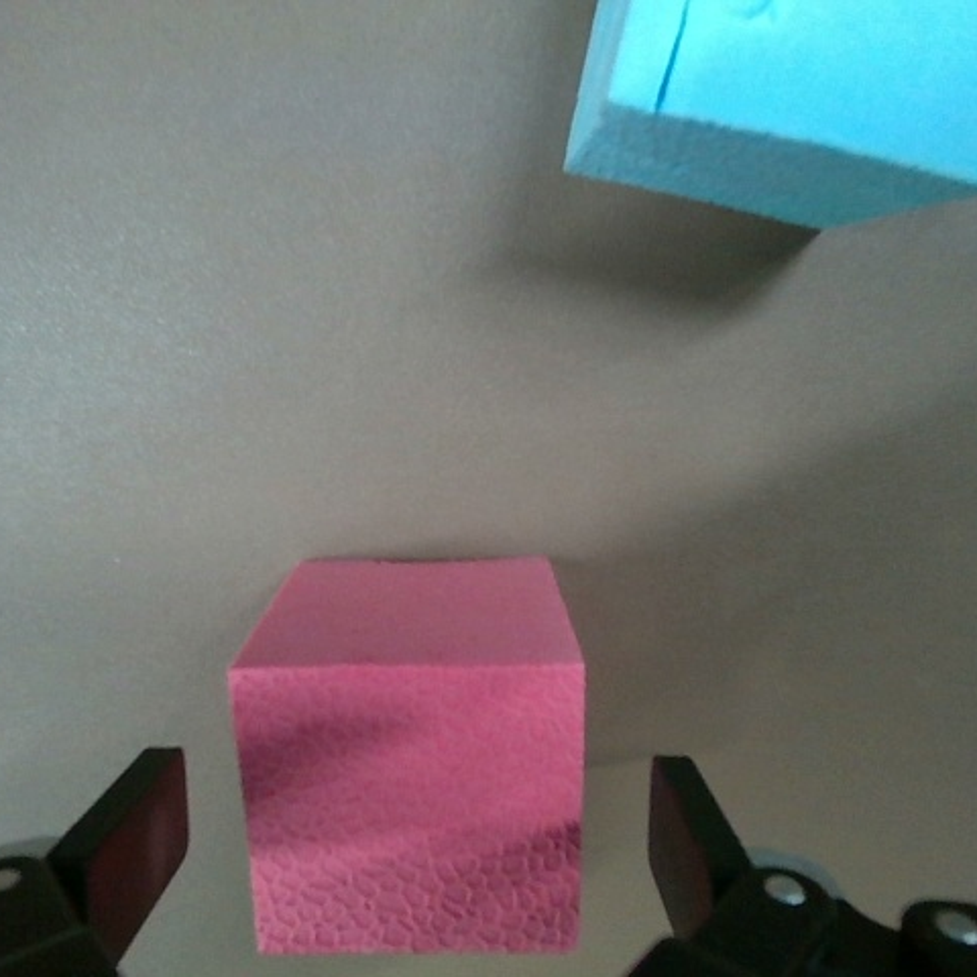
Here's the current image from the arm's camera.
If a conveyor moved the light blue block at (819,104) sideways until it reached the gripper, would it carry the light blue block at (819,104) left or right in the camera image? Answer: Left.
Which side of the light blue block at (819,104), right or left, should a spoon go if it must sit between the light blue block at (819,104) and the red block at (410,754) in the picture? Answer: Left.
